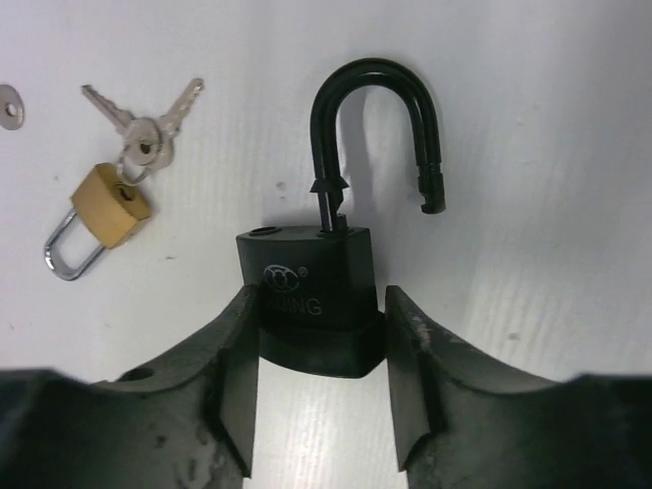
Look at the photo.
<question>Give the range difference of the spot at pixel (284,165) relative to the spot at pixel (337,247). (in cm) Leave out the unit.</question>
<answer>2.8</answer>
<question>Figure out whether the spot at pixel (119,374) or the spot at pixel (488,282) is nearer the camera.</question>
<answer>spot at pixel (488,282)</answer>
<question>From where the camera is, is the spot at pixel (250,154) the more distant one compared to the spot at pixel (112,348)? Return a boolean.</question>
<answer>False</answer>
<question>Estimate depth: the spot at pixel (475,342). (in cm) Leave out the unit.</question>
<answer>15.2</answer>
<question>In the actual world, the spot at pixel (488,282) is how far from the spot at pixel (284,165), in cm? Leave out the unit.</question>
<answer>8.7</answer>
